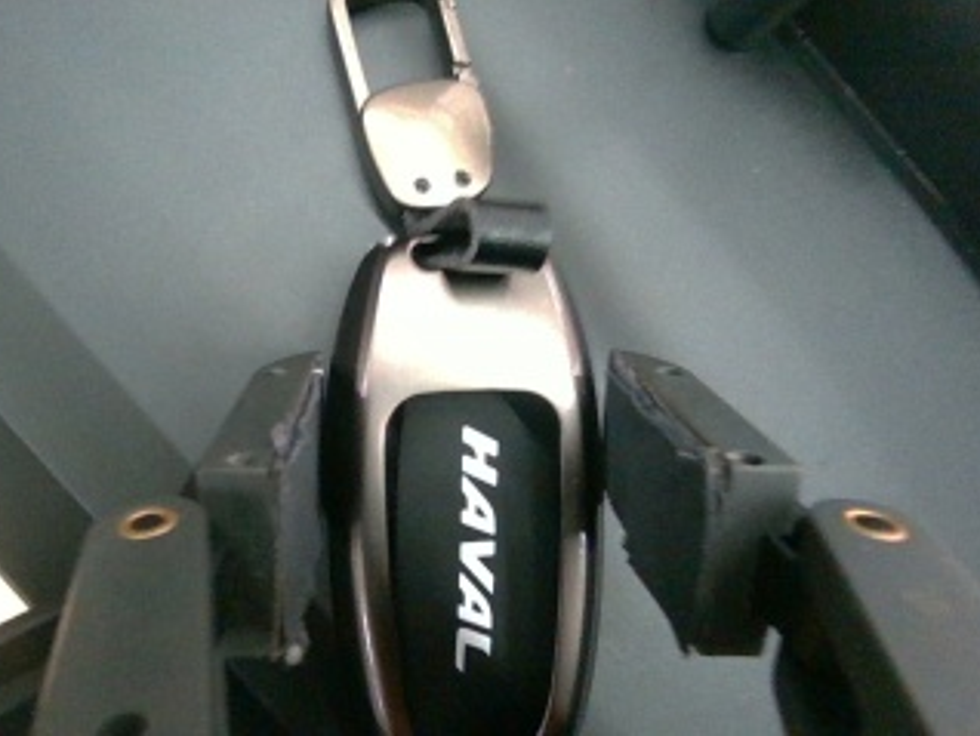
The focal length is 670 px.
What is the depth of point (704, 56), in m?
0.12
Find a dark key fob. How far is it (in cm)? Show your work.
Location: (460, 478)
Edge pixels: (328, 486), (599, 486)
Span in the image = 599 - 328 = 271 px
True span ≈ 3.5 cm
Distance from the camera = focal length · true span / span in the image = 670 · 3.5 / 271 = 8.7 cm
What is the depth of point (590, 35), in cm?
12.0
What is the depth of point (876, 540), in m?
0.06
